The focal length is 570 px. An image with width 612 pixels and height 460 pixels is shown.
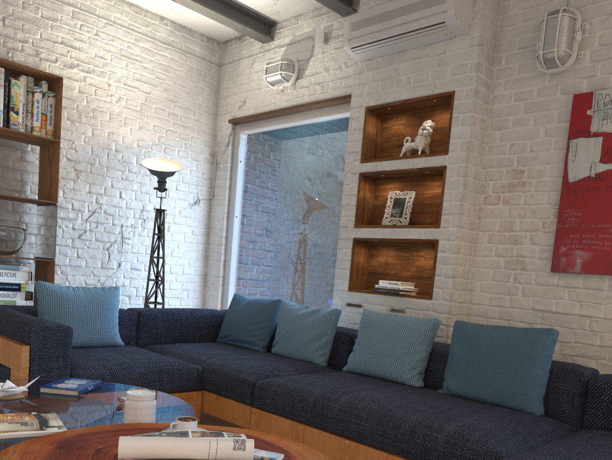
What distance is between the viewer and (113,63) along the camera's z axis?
4.90 m

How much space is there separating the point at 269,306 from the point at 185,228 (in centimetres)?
165

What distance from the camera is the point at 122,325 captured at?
3.78 m

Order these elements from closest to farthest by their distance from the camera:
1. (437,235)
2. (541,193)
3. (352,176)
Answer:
(541,193) < (437,235) < (352,176)

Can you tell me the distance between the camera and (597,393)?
251cm

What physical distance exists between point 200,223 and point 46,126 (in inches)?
65.2

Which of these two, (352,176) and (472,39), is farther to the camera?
(352,176)

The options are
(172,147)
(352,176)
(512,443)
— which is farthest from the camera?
(172,147)

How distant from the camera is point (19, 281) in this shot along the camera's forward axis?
13.0ft

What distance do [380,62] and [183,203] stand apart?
223cm

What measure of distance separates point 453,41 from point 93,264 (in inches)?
124

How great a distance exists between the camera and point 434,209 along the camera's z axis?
380 centimetres

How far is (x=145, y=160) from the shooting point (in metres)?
4.75

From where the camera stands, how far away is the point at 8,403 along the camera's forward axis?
2018 mm

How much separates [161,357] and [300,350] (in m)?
0.88

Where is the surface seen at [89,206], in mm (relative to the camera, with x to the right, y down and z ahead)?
(-1741, -181, 4705)

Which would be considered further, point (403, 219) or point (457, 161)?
point (403, 219)

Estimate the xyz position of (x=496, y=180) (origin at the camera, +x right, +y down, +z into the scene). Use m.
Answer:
(1.14, -0.28, 3.52)

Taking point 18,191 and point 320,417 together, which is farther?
point 18,191

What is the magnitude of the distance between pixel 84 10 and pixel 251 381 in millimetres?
3311

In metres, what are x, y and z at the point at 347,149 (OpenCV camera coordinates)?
(0.29, -0.55, 4.16)

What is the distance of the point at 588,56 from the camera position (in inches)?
129

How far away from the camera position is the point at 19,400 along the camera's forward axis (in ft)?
6.79
